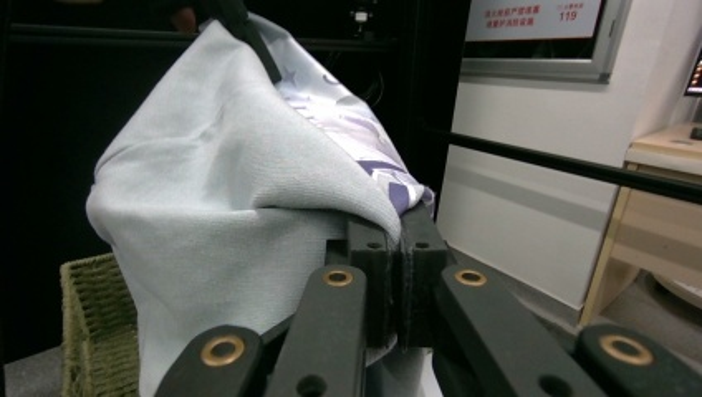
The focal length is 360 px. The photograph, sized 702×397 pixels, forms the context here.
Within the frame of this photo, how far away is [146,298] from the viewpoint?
120 millimetres

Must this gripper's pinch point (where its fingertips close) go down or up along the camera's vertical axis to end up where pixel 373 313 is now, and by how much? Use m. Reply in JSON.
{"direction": "down", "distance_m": 0.020}

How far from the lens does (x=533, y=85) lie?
132.9cm

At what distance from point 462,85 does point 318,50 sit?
0.651 m

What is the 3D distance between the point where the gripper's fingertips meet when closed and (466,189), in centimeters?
165.7

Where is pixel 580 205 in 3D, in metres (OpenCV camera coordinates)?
(0.858, 0.029, 1.335)

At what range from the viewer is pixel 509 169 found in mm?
1514

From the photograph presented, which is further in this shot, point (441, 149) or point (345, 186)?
point (441, 149)

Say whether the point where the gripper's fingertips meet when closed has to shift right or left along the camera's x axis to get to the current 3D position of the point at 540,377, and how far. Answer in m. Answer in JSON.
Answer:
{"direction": "right", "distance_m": 0.017}

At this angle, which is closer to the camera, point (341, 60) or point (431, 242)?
point (431, 242)

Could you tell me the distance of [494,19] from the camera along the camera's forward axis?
1.372 m

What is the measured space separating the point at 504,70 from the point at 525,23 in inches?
6.71

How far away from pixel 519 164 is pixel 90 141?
4.857ft

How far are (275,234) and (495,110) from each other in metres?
1.526

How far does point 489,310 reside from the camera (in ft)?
0.203

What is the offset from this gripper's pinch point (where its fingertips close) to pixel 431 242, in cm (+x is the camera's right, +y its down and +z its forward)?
(1.0, 0.4, -2.9)

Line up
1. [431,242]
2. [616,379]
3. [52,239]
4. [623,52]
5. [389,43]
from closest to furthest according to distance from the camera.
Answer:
[616,379]
[431,242]
[52,239]
[623,52]
[389,43]

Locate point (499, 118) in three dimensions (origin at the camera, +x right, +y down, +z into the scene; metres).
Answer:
(0.599, -0.322, 1.445)

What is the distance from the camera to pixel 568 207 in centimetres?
136.4

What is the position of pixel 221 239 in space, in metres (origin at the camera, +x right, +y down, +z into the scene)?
(-0.034, 0.011, 0.096)

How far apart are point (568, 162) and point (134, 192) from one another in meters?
1.175

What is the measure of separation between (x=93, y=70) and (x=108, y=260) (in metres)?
0.703

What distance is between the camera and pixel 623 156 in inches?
46.42

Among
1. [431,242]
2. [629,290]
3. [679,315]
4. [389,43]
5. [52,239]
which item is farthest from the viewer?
[629,290]

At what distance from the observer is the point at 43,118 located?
2.839ft

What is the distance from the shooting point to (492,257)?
1.641 metres
